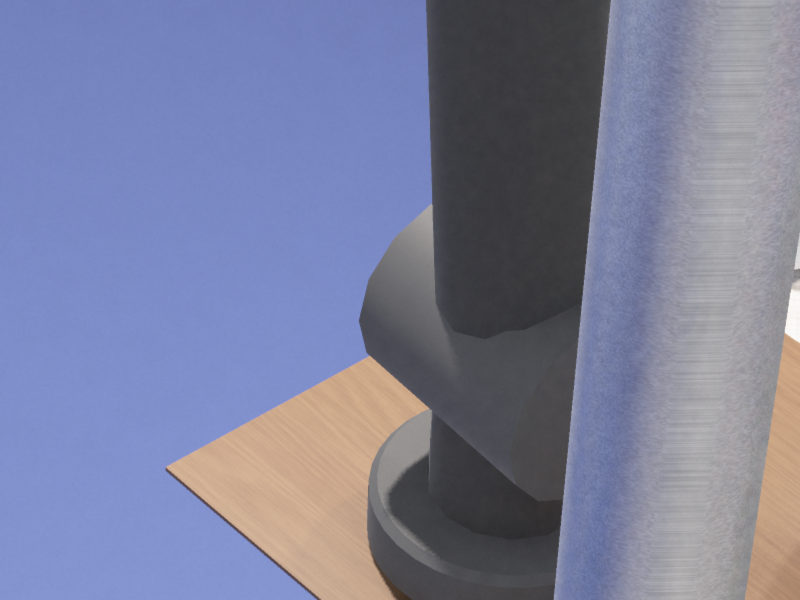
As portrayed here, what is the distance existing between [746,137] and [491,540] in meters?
0.628

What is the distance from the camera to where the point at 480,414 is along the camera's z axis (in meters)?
1.402

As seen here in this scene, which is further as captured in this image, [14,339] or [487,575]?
[14,339]

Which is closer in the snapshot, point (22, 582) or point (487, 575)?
point (487, 575)

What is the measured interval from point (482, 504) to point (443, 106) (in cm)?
22.4

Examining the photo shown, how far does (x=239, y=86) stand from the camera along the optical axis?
2.848 m

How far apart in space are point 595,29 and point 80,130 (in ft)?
5.039

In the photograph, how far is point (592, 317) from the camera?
93.5cm

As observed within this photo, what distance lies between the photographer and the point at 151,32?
290.8 cm

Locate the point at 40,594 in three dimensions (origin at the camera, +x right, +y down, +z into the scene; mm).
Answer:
(-267, 219, 2345)

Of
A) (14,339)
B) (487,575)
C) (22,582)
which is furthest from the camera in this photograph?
(14,339)

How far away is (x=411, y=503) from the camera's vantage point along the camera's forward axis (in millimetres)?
1491

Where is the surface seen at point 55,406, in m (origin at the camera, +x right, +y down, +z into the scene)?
(-0.273, 0.085, 2.506)

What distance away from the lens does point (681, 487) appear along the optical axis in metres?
0.952

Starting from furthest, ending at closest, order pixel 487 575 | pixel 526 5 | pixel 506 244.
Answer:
1. pixel 487 575
2. pixel 506 244
3. pixel 526 5

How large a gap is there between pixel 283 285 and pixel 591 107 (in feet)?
4.344

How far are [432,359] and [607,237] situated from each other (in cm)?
51.5

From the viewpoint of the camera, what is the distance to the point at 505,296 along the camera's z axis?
137.9 cm

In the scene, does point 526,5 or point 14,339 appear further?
point 14,339

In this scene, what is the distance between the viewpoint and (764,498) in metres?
1.554

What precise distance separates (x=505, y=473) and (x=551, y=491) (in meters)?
0.030

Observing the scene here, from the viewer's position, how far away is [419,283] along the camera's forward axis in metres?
1.427

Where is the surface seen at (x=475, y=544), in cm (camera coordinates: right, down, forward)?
(3.5, 11.4, 147.2)
